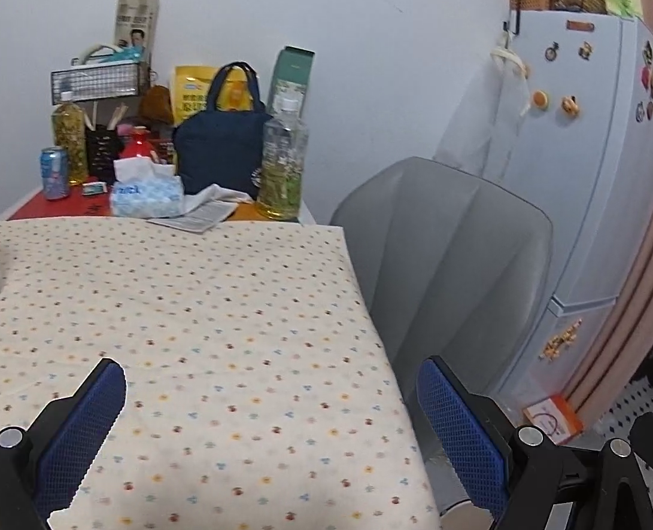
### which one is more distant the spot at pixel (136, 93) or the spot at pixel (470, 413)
The spot at pixel (136, 93)

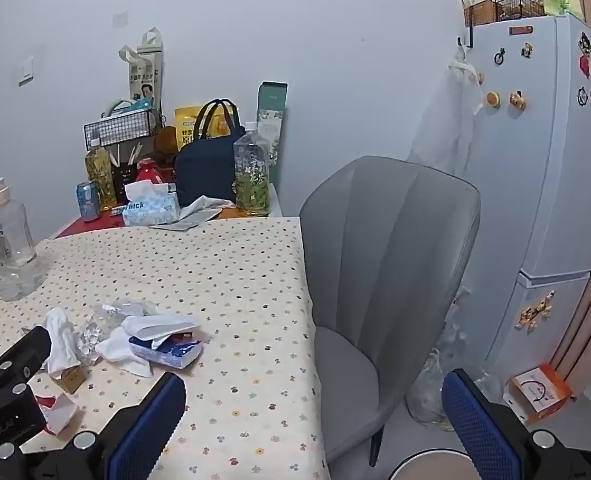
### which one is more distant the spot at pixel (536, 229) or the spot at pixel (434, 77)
The spot at pixel (434, 77)

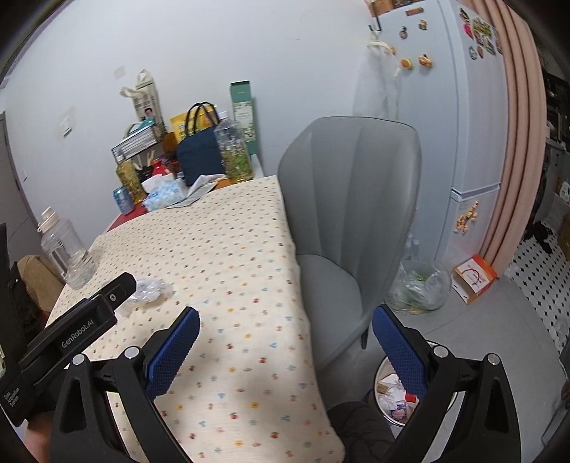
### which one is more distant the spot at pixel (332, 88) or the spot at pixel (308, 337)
The spot at pixel (332, 88)

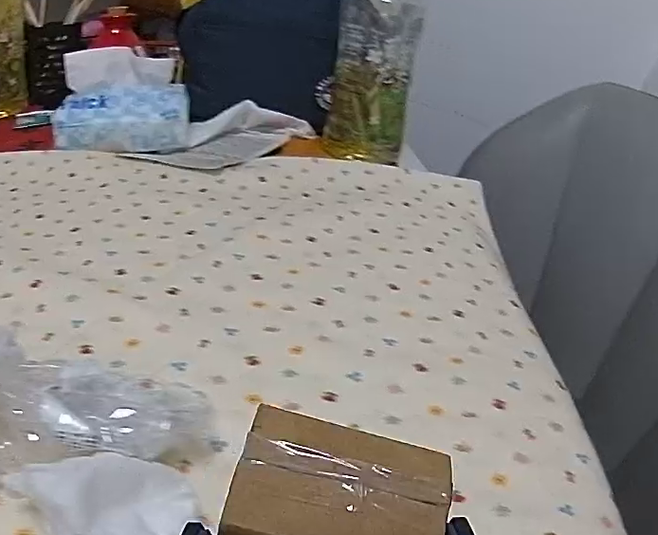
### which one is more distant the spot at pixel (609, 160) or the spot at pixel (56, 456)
The spot at pixel (609, 160)

